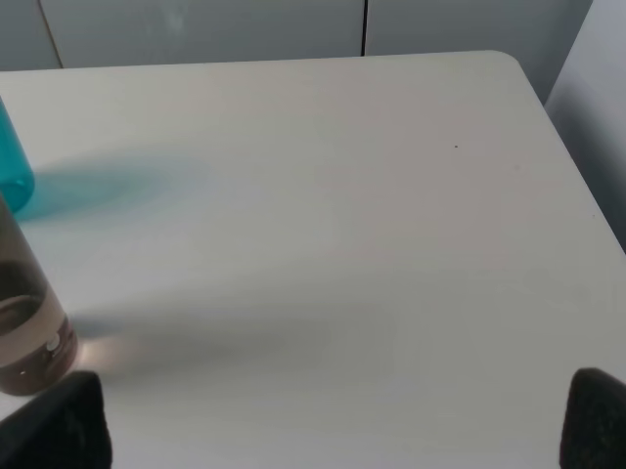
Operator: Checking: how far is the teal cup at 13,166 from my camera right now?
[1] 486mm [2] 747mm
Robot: 1
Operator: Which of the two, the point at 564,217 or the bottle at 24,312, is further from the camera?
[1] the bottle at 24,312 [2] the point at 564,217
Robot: 2
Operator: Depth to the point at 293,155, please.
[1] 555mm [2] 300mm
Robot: 1
